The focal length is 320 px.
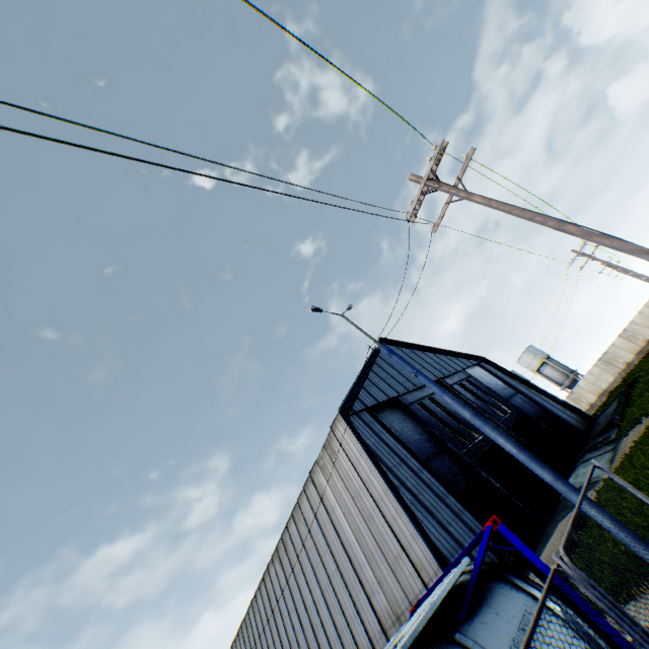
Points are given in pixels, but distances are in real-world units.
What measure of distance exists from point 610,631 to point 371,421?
53.0 ft

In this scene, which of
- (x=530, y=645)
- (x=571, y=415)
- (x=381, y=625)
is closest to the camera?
(x=530, y=645)

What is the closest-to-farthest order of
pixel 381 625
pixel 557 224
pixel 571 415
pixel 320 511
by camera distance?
pixel 557 224 < pixel 381 625 < pixel 320 511 < pixel 571 415

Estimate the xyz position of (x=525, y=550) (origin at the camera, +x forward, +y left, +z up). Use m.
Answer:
(4.93, -3.06, -3.42)

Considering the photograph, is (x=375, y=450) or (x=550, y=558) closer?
(x=550, y=558)

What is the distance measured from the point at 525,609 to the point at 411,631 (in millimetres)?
1792

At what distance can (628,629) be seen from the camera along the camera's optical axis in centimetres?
402

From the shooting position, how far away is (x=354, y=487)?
707 inches

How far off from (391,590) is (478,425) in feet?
40.5

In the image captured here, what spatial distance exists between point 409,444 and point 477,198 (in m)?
16.0

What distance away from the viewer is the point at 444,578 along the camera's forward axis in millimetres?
5285

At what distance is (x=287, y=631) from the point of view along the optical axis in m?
23.5

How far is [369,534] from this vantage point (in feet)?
55.0

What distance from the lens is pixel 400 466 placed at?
17672 millimetres

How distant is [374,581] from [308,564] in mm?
6974

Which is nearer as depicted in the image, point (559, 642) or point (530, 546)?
point (559, 642)

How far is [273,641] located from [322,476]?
52.4 feet

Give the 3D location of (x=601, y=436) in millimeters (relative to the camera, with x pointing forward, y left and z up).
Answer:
(23734, -20285, -8196)

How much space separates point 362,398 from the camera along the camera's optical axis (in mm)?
22094

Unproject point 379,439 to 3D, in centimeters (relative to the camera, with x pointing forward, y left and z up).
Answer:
(1903, -324, -675)

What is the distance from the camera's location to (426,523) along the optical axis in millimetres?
15086

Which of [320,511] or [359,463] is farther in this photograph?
[320,511]

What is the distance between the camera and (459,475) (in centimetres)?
1938
